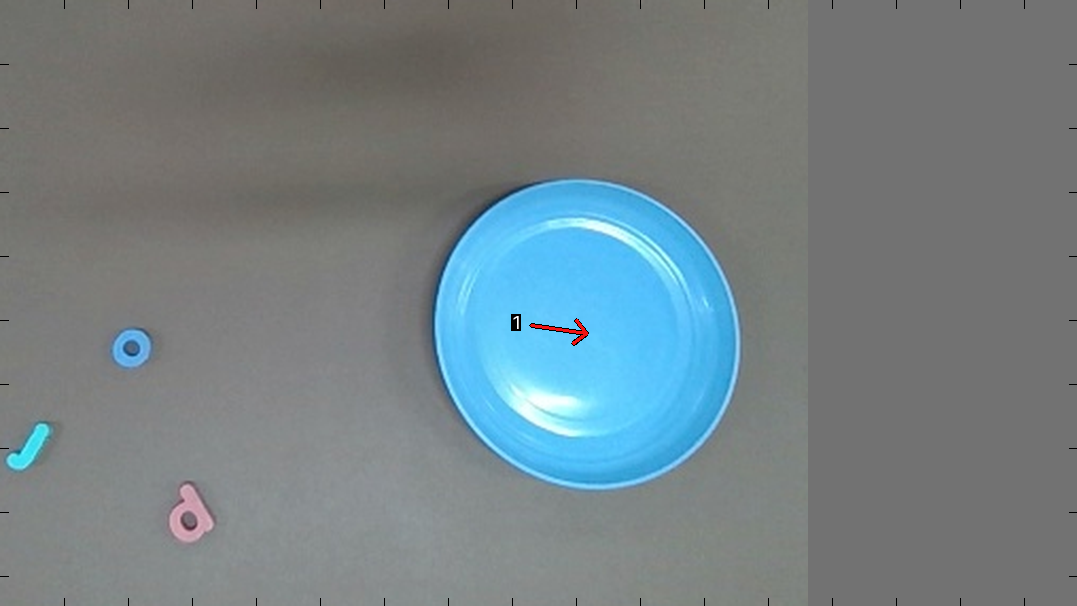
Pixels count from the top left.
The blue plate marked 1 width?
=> 198 mm
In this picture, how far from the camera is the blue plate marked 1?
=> 547 mm
